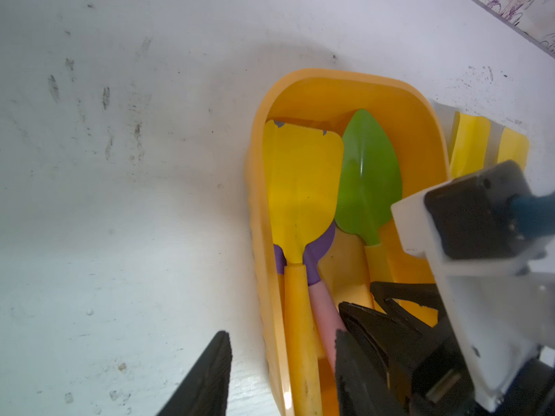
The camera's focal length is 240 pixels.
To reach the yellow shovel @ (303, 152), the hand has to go right.
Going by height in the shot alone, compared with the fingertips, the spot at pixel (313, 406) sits lower.
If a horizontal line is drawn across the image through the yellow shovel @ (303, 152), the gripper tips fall below it.
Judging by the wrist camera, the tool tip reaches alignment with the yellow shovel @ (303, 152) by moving up.
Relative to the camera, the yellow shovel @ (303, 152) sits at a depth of 0.182 metres.
